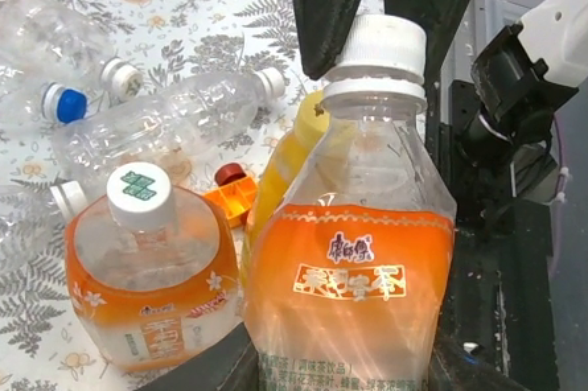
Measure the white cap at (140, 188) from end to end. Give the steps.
True size ≈ 3.2 cm
Edge pixels: (140, 163), (140, 230)
Size in pixels = 230 − 163 = 67 px
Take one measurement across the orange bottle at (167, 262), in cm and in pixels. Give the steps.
True size ≈ 8.9 cm
Edge pixels: (68, 274), (234, 254)
Size in pixels = √((234 − 68)² + (274 − 254)²) = 167 px
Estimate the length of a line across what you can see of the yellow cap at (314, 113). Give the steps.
True size ≈ 3.1 cm
Edge pixels: (305, 147), (321, 90)
Size in pixels = √((321 − 305)² + (147 − 90)²) = 59 px
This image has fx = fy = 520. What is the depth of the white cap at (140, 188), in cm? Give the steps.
Depth = focal length × true size ÷ size in pixels = 520 × 3.2 ÷ 67 = 24.8 cm
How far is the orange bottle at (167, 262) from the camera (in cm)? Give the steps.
Depth = focal length × true size ÷ size in pixels = 520 × 8.9 ÷ 167 = 27.7 cm
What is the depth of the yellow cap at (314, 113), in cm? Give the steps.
Depth = focal length × true size ÷ size in pixels = 520 × 3.1 ÷ 59 = 27.3 cm
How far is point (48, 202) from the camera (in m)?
0.414
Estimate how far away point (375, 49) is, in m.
0.141
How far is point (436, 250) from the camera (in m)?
0.112
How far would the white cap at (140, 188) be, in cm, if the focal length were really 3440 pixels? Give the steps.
Depth = focal length × true size ÷ size in pixels = 3440 × 3.2 ÷ 67 = 164.3 cm
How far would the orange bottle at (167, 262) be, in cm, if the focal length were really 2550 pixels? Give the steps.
Depth = focal length × true size ÷ size in pixels = 2550 × 8.9 ÷ 167 = 135.9 cm
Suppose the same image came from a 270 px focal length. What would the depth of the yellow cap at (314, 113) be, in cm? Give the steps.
Depth = focal length × true size ÷ size in pixels = 270 × 3.1 ÷ 59 = 14.2 cm
